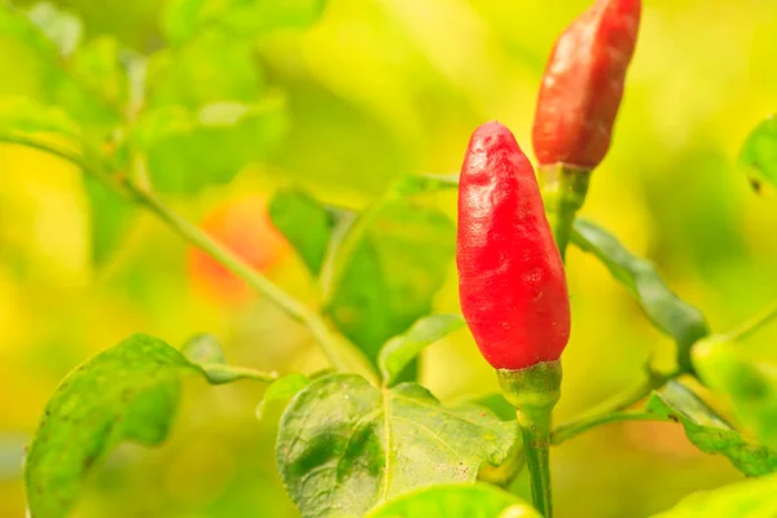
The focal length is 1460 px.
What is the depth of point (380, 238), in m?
0.247
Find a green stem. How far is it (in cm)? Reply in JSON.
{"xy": [611, 409], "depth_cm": 20.0}
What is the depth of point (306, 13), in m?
0.252
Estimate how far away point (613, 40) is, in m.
0.192
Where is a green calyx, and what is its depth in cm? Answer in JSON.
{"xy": [532, 386], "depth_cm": 17.5}
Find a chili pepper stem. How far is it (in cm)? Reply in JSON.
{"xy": [538, 457], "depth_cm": 17.7}
